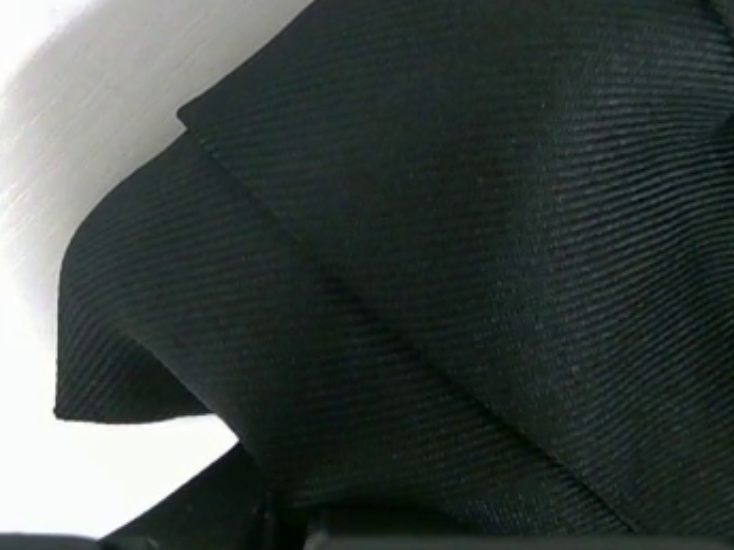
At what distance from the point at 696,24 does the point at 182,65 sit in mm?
59

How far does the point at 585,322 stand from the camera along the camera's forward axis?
0.314ft

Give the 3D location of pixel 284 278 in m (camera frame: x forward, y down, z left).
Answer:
(0.093, 0.000, 0.009)

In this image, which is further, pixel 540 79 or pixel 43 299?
pixel 43 299

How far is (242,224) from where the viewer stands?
0.094 m

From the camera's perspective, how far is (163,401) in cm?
10.7

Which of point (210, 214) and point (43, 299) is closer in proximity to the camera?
point (210, 214)

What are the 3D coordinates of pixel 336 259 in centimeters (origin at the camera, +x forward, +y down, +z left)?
(9.2, -0.2, 0.3)

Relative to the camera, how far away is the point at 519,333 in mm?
93

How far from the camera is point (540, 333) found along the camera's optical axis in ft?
0.307

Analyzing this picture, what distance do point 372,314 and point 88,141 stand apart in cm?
4.1

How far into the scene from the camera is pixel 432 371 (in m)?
0.093

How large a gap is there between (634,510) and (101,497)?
0.093 meters

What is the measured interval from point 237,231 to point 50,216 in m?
0.029

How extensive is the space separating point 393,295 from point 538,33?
0.033 metres

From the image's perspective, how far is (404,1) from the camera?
9.5 cm

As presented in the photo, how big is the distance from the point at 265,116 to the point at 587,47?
0.119 feet

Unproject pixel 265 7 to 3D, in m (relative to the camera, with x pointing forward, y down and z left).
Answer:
(0.098, -0.031, 0.012)

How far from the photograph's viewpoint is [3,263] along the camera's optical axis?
4.28 inches

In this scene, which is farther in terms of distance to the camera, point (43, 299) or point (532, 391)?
point (43, 299)

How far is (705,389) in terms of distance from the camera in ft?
0.351
